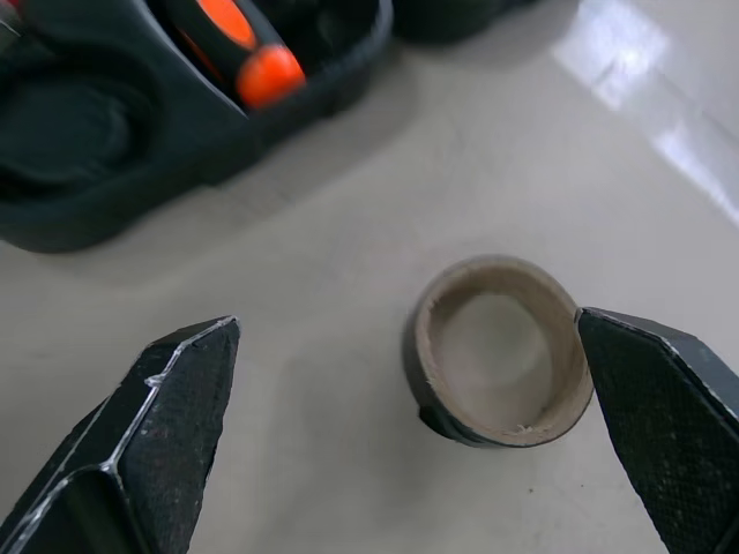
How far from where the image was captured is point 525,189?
151 millimetres

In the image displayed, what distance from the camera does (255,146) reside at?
0.430ft

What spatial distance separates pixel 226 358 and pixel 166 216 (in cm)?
5.8

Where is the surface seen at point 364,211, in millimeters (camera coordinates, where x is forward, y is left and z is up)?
(140, 0, 20)

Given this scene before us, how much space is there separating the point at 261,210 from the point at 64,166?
0.052 m

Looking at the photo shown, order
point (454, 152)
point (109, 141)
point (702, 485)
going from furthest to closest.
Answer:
point (454, 152) > point (109, 141) > point (702, 485)

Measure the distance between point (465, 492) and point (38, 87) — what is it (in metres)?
0.159

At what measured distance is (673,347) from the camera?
7.1 centimetres

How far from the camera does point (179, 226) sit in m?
0.130

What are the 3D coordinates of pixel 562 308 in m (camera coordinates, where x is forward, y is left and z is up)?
(0.124, -0.055, -0.008)

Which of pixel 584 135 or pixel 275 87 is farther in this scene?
pixel 584 135

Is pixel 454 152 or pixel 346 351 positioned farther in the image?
pixel 454 152

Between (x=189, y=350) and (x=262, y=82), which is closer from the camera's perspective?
(x=189, y=350)

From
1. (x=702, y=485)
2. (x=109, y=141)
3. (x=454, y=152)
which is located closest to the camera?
(x=702, y=485)

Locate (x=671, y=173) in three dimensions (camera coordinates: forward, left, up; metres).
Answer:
(0.163, -0.111, 0.038)

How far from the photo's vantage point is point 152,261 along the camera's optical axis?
125 mm

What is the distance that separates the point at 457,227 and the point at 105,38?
119mm

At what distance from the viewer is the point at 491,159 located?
0.153 metres

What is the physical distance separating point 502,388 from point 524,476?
2.2 cm

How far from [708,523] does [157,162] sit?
0.423 feet

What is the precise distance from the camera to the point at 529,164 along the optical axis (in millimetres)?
155

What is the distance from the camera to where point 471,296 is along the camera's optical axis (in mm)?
132

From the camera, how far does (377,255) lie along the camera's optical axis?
0.135 meters
